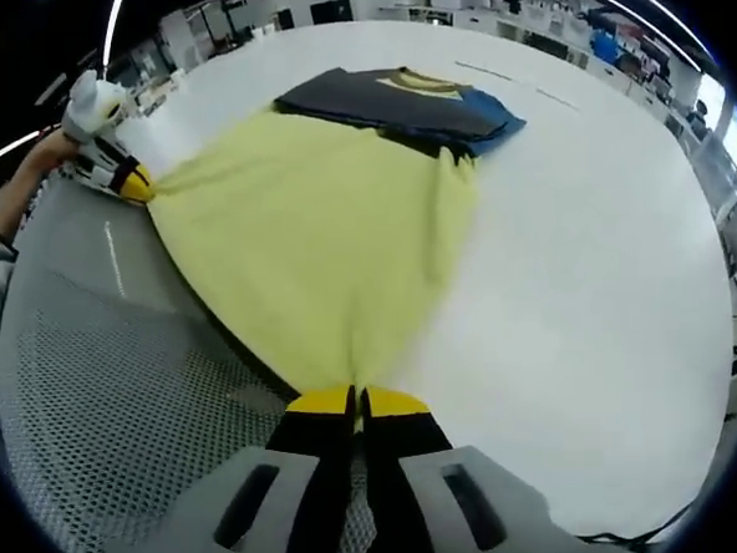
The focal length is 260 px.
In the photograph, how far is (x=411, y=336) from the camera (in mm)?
151

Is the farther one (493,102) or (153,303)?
(493,102)

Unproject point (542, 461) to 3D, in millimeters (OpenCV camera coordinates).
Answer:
(106, 113, 104)

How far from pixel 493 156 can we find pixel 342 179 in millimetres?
154

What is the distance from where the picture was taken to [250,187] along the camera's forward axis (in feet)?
0.773

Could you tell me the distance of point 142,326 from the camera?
180 mm

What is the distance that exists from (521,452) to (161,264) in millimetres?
343

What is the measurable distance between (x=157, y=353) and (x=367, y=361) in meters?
0.183

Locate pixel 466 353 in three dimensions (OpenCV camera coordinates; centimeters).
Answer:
(5.8, 4.6, 14.6)

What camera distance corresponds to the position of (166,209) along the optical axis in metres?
0.242

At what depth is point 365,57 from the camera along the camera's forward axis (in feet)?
1.398

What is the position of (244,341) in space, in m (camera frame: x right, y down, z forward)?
(-0.083, 0.044, 0.160)

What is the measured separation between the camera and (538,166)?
0.216 metres

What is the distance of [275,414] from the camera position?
0.141 meters

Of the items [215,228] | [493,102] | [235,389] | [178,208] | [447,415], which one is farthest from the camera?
[493,102]

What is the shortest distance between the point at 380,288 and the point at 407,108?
0.238 metres

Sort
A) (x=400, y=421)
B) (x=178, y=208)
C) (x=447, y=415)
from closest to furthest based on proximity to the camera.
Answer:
1. (x=400, y=421)
2. (x=447, y=415)
3. (x=178, y=208)

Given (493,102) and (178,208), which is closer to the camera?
(178,208)

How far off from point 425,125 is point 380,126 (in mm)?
50

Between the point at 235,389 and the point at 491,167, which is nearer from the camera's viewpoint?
the point at 235,389

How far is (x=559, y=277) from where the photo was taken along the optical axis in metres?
0.159

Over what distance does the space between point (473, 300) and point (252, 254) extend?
0.547 feet

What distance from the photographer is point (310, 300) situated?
17.0 cm
